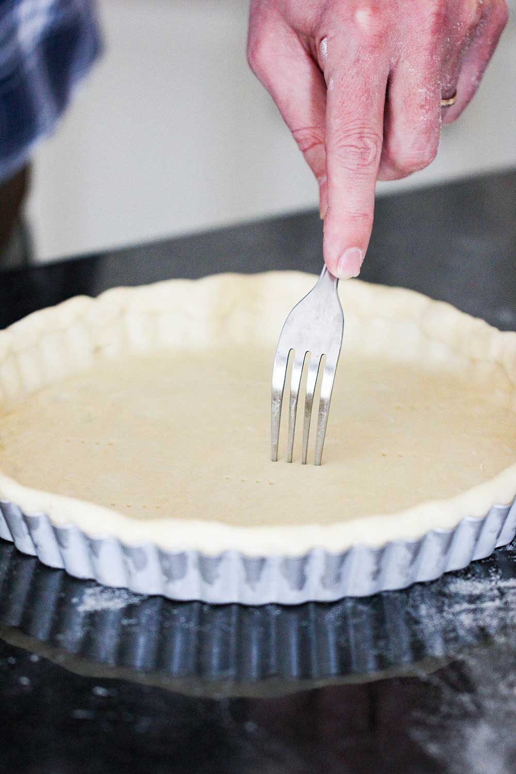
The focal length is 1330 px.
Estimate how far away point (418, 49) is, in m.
0.459
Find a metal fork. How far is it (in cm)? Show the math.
Pixel: (309, 346)
Opposite edges: (289, 461), (325, 265)
Span in the image = √((325 - 289)² + (461 - 265)²) = 199 px
Real span ≈ 7.2 cm
Distance = focal length · real span / span in the image = 1330 · 7.2 / 199 = 48.1 cm
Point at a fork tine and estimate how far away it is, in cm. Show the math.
Pixel: (277, 399)
Opposite edges: (272, 461), (280, 352)
Span in the image = √((280 - 272)² + (461 - 352)²) = 109 px
Real span ≈ 4.0 cm
Distance = focal length · real span / span in the image = 1330 · 4.0 / 109 = 48.8 cm
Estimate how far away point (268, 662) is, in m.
0.416
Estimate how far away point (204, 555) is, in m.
0.419
